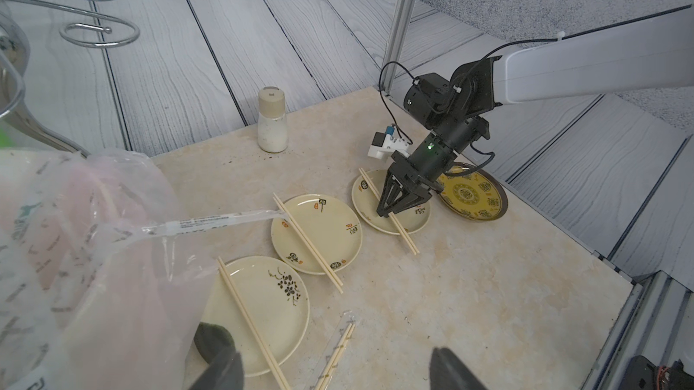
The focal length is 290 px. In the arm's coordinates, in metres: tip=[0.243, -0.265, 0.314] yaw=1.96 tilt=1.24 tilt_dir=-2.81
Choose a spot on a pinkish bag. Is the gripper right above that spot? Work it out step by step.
Pinkish bag: pixel (38, 233)
Where the gripper would land: below the image
Error right in the image ≈ -0.166 m
Error up in the image ≈ 0.076 m
Image right, in the arm's axes = (cos(yaw), sin(yaw)) = (cos(1.96), sin(1.96)) = (-0.379, 0.925)
Image up, in the arm's axes = (-sin(yaw), cos(yaw)) = (-0.925, -0.379)
Move = error right × image right + error up × image up = -0.166 × (-0.379, 0.925) + 0.076 × (-0.925, -0.379) = (-0.007, -0.182) m
Goal = tip + move = (0.243, -0.265) + (-0.007, -0.182) = (0.236, -0.447) m
Length of the move = √((-0.007)² + (-0.182)²) = 0.182 m
Lined up (within 0.02 m)? 0.182 ≥ 0.02, so no
